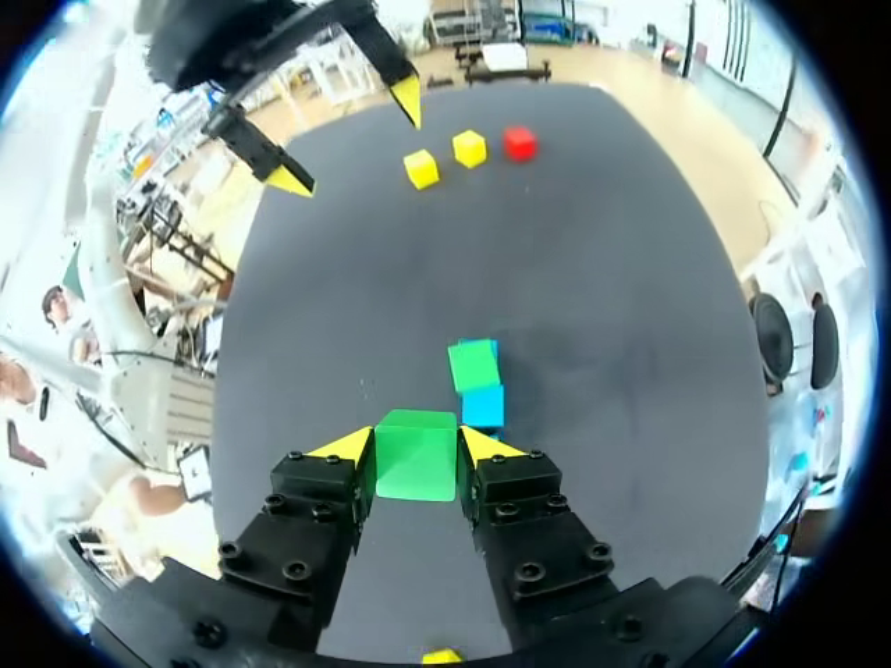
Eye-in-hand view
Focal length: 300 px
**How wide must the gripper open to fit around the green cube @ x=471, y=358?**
Just about 3 cm.

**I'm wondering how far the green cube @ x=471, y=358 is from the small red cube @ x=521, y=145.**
Just about 28 cm.

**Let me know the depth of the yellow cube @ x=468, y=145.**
31 cm or so.

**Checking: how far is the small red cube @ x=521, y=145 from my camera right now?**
30 cm, roughly.

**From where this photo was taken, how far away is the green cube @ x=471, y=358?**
Approximately 19 cm.

